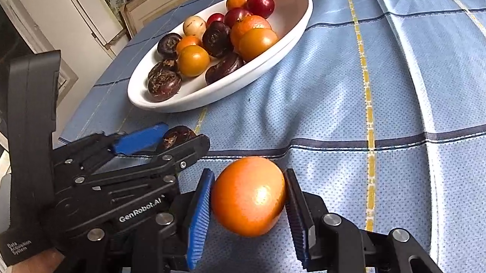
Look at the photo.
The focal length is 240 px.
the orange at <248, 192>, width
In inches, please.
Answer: 1.3
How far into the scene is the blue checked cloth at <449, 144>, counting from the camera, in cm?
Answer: 10.8
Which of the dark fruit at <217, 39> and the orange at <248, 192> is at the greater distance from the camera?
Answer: dark fruit
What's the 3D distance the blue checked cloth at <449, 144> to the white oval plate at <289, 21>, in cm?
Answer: 22.5
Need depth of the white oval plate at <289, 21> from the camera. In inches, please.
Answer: 10.6
